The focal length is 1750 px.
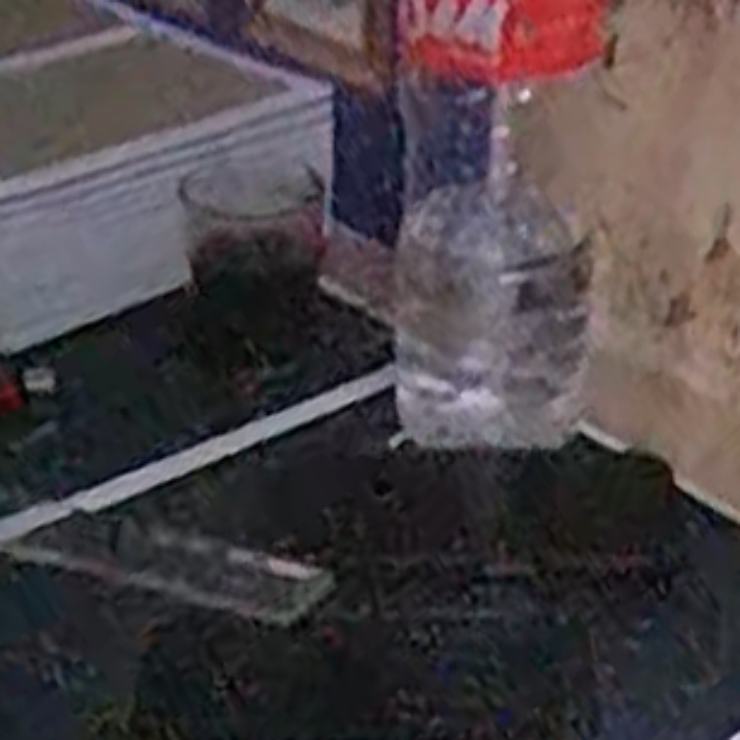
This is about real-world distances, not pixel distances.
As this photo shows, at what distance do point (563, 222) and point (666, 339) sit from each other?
125 millimetres

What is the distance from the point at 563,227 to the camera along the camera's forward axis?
2.410 feet

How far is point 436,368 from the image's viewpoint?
78.9cm

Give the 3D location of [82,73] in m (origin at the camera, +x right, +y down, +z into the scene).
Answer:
(-0.164, -0.171, 1.026)

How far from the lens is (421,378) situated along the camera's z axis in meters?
0.796

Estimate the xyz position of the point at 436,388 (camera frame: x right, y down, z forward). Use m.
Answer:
(0.030, 0.008, 0.795)

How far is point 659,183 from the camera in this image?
0.804 m

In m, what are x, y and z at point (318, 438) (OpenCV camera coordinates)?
(-0.023, 0.031, 0.807)

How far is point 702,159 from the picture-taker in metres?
0.782

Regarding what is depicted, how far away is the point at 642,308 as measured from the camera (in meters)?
0.831

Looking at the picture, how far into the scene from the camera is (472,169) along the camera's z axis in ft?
2.474

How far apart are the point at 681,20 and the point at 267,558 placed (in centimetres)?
29.4

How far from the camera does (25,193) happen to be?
859mm

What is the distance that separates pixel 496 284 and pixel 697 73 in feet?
0.443

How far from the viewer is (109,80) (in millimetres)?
1033
